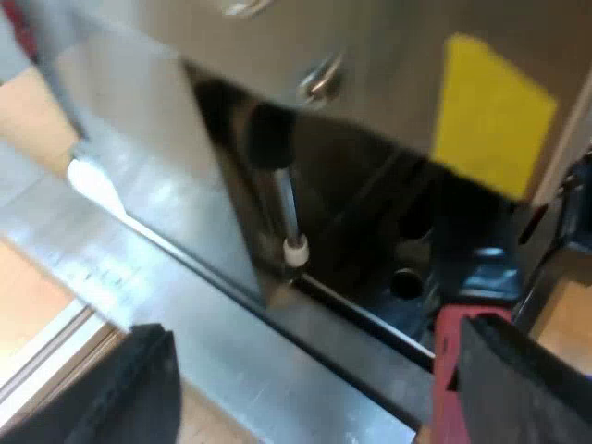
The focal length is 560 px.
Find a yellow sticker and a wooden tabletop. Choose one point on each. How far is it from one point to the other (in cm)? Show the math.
Yellow sticker: pixel (495, 116), depth ≈ 12.8 cm
Wooden tabletop: pixel (33, 296), depth ≈ 37.3 cm
Difference across the image ≈ 23.1 cm
Depth difference = 37.3 - 12.8 = 24.5 cm
Straight-line distance = √(difference across the image² + depth difference²) = √(23.1² + 24.5²) = 33.7 cm
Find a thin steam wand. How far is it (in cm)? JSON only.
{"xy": [285, 208], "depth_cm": 26.2}
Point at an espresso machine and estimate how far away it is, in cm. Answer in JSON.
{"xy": [277, 55], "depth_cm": 15.8}
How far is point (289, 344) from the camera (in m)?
0.31
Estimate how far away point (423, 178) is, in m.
0.36
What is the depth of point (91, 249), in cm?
34.8
